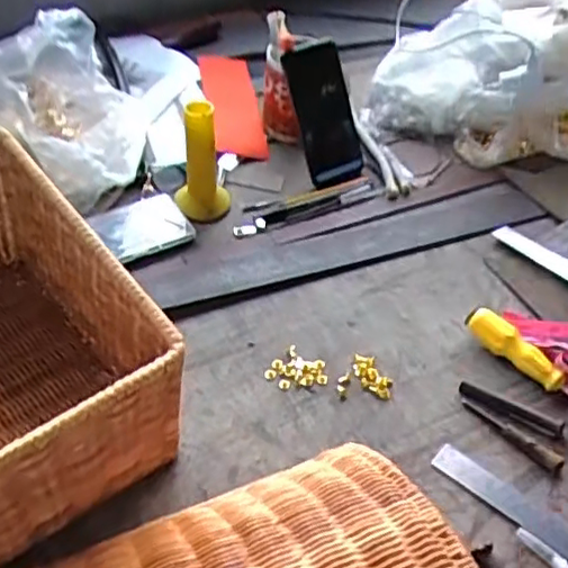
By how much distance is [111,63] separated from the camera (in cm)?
100.8

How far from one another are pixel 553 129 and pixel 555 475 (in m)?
0.54

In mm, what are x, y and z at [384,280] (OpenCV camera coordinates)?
(104, -3, 751)

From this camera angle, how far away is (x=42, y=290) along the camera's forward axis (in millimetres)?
684

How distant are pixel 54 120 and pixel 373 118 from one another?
40.4 cm

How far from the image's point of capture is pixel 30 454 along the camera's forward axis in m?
0.42

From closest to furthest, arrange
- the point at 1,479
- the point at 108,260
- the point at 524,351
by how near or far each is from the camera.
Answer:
the point at 1,479
the point at 108,260
the point at 524,351

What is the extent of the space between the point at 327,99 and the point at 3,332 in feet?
1.49

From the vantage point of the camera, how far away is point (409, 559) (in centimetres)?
44.9

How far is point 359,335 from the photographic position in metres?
0.69

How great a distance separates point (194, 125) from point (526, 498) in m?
0.48

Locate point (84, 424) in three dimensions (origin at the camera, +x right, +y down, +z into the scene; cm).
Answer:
(-12.2, 8.6, 44.2)

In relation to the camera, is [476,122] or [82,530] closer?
[82,530]

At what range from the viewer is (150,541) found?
1.649ft

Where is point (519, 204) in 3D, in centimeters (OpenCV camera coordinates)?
(28.0, -9.5, 86.0)

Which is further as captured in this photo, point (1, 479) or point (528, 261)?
point (528, 261)

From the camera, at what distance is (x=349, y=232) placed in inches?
31.62

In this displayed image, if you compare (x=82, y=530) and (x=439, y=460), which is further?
(x=439, y=460)

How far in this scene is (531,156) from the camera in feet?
3.06

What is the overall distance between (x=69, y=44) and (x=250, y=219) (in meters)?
0.29

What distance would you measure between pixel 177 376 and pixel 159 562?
123mm

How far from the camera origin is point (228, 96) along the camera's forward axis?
102.9cm

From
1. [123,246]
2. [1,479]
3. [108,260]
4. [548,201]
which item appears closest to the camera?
[1,479]
